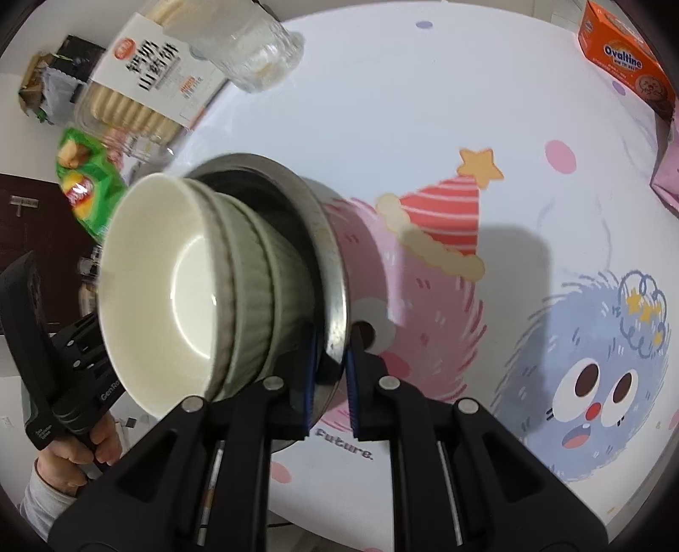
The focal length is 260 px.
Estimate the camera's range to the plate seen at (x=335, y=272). ~0.106 m
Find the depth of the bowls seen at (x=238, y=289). ~0.086 m
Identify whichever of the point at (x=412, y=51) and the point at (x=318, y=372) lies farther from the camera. the point at (x=412, y=51)
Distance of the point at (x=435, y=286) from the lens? ~0.140 m
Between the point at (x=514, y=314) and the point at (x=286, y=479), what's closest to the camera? the point at (x=514, y=314)
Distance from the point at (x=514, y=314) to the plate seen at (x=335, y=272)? ~0.107 m
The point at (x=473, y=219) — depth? ~0.132 m
